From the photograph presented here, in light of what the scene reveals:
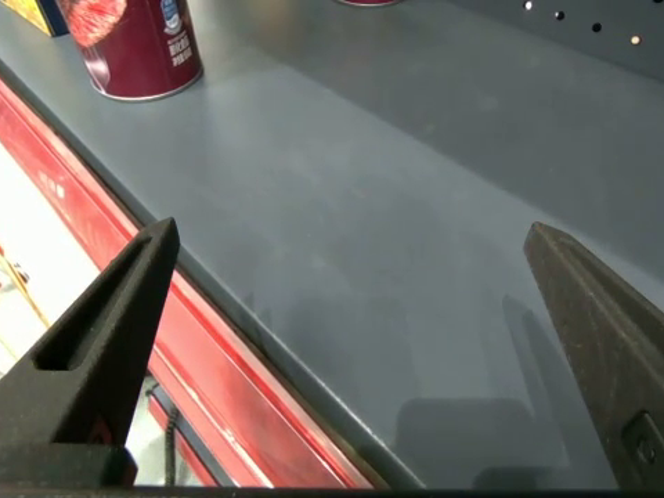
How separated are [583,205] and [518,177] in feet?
0.115

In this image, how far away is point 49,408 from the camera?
0.224 feet

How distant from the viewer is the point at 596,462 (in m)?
0.149

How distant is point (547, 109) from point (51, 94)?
1.047ft

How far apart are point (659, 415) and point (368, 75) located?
28.2 centimetres

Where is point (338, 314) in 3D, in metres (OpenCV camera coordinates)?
(0.002, 0.026, 0.183)

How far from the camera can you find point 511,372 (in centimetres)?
16.9

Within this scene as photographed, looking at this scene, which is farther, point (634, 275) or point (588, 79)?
point (588, 79)

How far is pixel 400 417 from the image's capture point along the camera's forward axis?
156 mm

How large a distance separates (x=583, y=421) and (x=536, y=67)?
0.270 meters

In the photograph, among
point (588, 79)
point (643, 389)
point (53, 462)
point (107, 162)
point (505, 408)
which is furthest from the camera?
point (588, 79)

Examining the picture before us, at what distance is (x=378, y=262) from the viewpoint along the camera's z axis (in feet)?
0.662

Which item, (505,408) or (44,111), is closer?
(505,408)

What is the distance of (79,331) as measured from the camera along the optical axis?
0.282 feet

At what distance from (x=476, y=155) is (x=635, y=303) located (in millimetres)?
178

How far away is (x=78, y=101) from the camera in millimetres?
279

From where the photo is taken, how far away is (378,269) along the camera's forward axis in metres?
0.199

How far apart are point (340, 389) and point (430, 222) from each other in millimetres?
97

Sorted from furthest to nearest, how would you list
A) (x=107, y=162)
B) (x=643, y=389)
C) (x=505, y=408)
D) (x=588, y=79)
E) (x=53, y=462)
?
(x=588, y=79)
(x=107, y=162)
(x=505, y=408)
(x=643, y=389)
(x=53, y=462)

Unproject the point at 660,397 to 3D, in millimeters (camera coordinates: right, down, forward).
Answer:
(55, 25, 77)

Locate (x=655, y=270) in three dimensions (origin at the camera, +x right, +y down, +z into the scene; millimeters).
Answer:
(148, 10, 209)

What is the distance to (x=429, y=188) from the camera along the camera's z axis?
0.776 feet

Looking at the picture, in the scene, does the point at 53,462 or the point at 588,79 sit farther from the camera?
the point at 588,79
